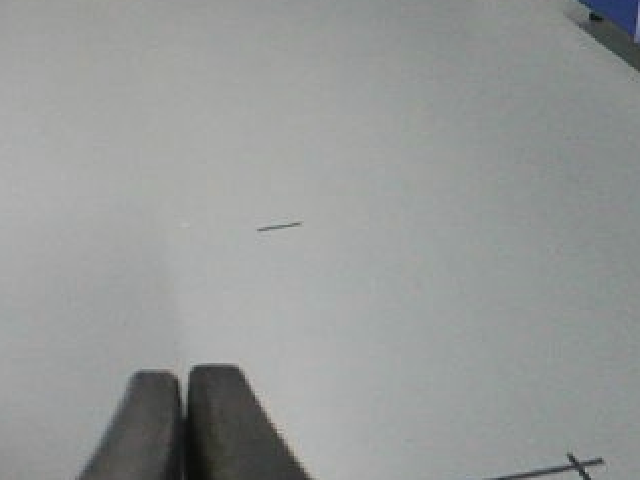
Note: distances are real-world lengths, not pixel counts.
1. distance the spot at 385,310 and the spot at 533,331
Approx. 0.24 m
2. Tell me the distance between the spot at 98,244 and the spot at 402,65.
Approx. 1.03 m
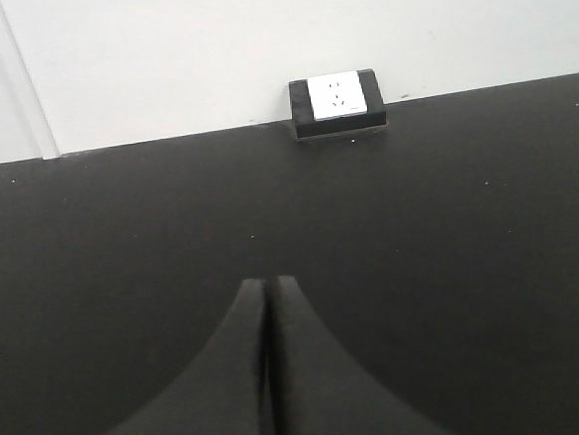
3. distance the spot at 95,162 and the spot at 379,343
Approx. 0.59 m
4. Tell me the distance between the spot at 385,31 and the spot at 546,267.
Approx. 0.48 m
